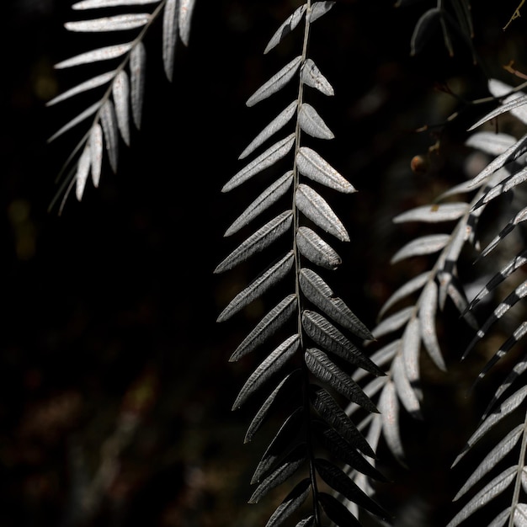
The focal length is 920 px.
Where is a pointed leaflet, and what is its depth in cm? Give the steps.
Location: (137, 81)
Edges: (137, 129), (138, 42)
Span in pixels = √((138 − 137)² + (129 − 42)²) = 87 px
Real span ≈ 3.9 cm
Depth = focal length × real span ÷ span in pixels = 920 × 3.9 ÷ 87 = 41.2 cm
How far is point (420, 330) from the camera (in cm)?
45.4
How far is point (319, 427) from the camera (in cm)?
33.7
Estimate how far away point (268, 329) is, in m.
0.344
